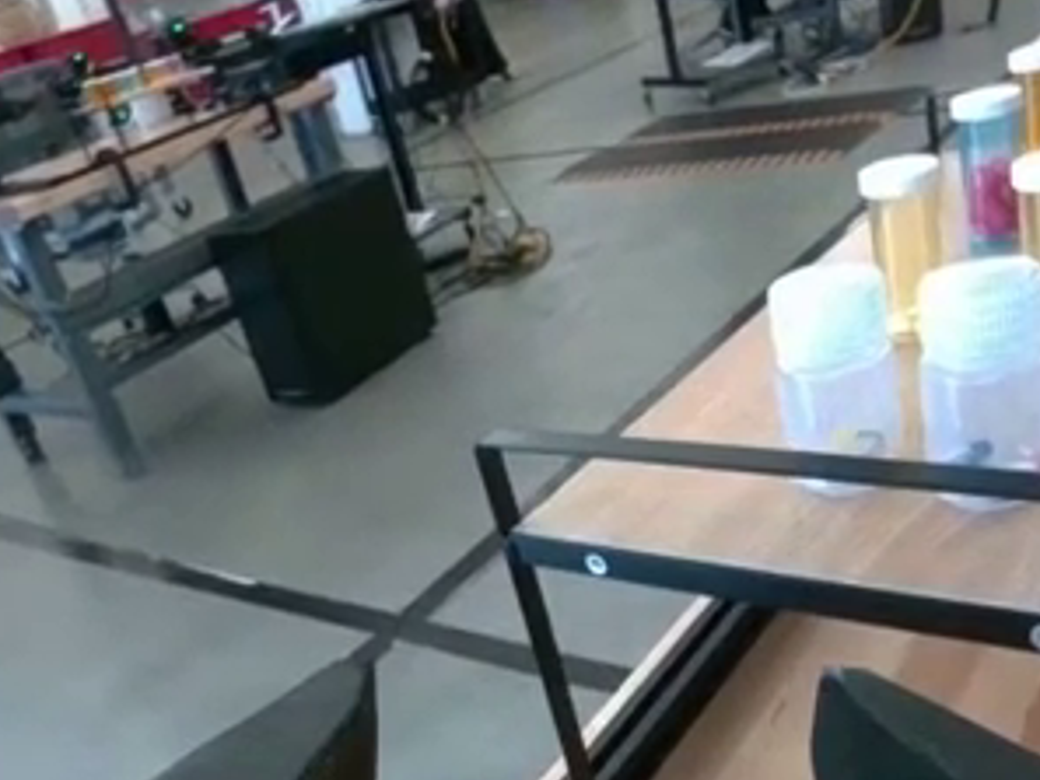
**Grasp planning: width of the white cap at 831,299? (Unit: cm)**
3.1 centimetres.

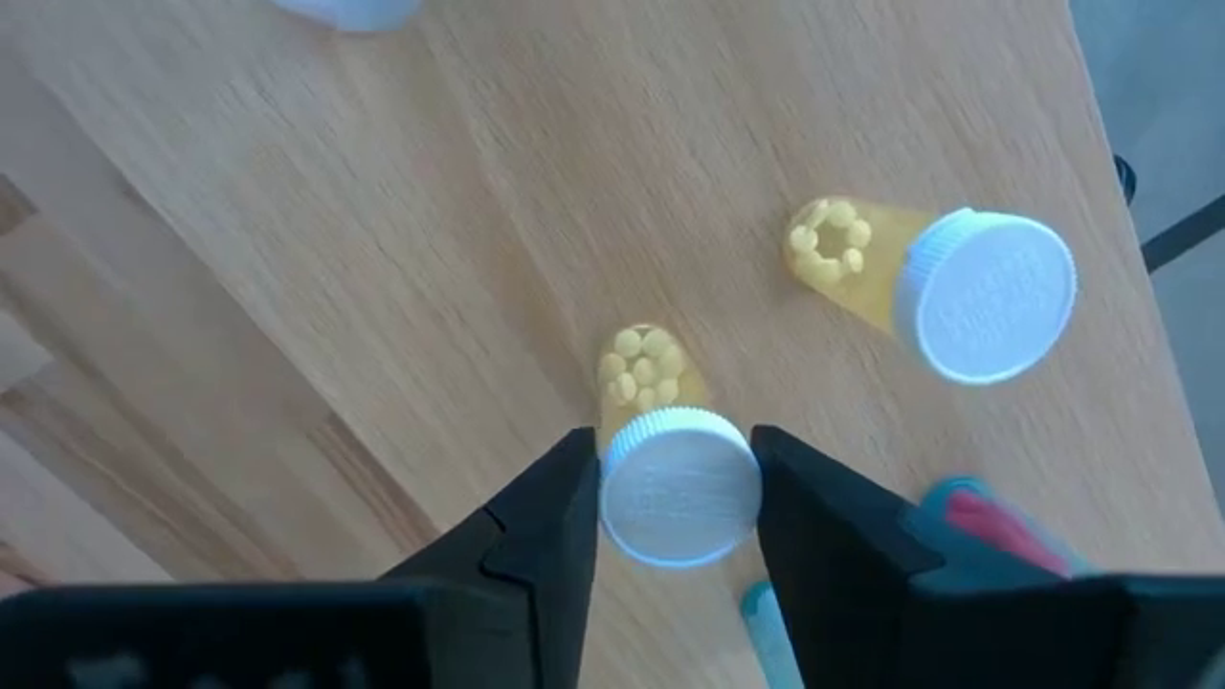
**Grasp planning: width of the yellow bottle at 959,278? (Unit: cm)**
2.2 centimetres.

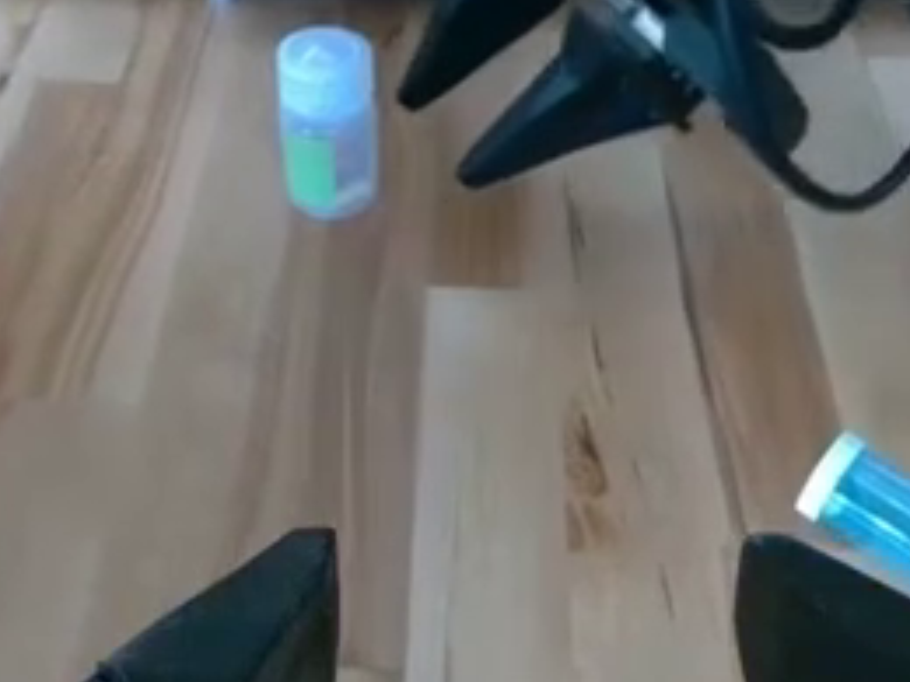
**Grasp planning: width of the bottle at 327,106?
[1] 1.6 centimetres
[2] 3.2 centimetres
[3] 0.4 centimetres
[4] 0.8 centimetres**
[2] 3.2 centimetres

